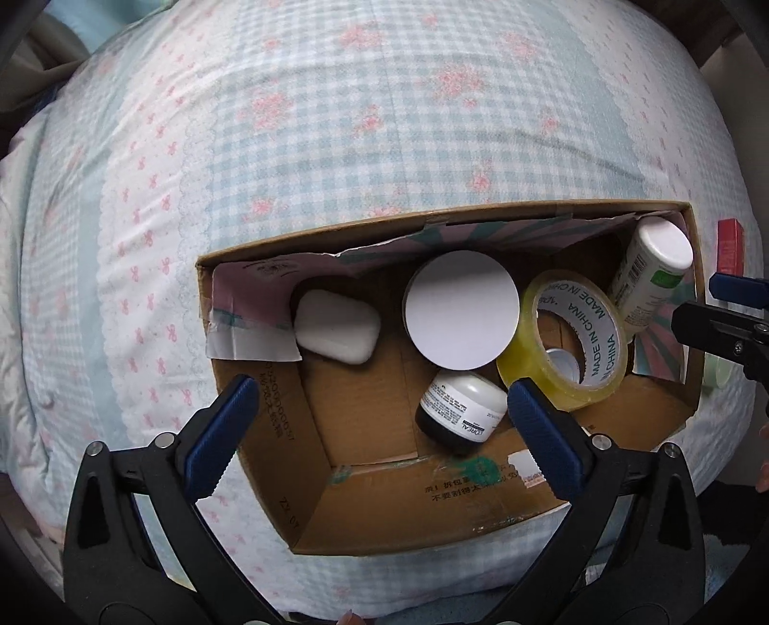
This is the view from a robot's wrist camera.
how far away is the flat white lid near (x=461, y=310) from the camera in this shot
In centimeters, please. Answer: 15.9 cm
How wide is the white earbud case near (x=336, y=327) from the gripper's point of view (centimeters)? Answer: 5.9 cm
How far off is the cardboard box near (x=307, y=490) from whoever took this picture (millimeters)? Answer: 156 mm
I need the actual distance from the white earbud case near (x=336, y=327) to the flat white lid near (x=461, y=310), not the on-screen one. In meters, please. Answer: 0.083 m
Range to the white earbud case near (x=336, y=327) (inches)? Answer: 7.7 in
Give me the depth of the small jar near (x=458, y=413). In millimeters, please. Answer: 162 mm
